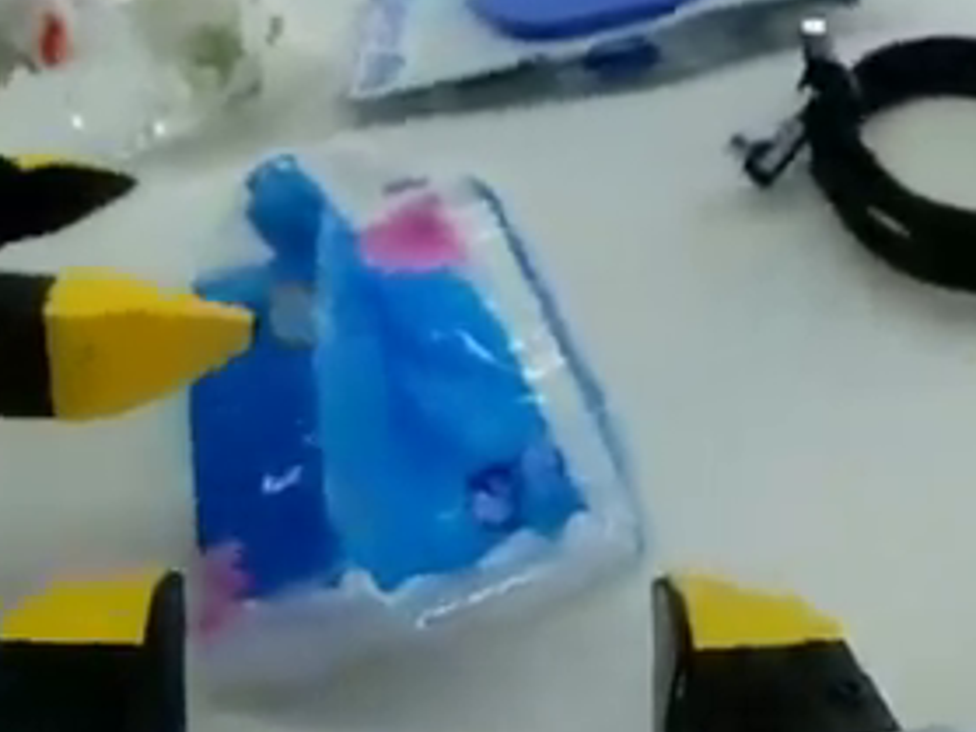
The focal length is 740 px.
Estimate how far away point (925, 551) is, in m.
0.113
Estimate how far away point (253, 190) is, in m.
0.204
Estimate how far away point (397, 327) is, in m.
0.189
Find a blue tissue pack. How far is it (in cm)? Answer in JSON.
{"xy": [407, 457], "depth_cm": 15.5}
